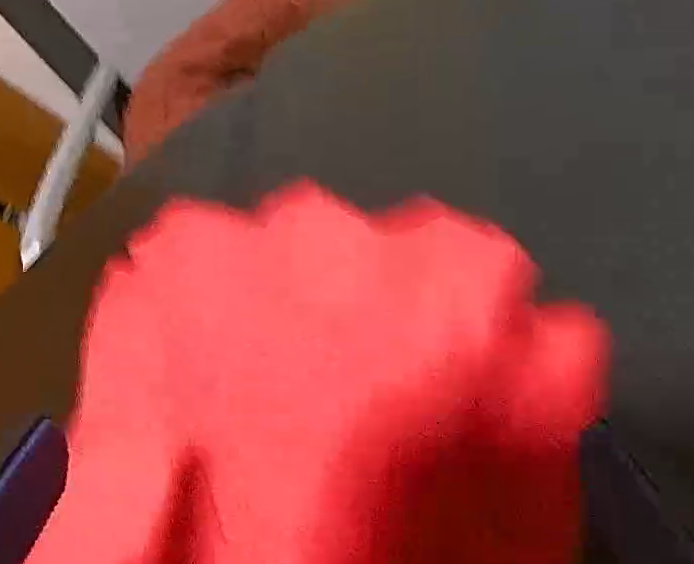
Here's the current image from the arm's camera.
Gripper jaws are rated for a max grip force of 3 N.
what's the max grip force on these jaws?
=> The jaws are rated for 3 N.
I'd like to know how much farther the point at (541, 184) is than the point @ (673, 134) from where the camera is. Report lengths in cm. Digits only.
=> 3.2
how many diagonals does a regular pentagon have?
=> Five diagonals
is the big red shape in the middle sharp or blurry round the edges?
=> Its edges are soft and blurry.
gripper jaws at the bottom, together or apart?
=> Spread apart
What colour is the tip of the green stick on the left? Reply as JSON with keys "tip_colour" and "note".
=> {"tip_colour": "white", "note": "the stick is whitish grey, not green"}
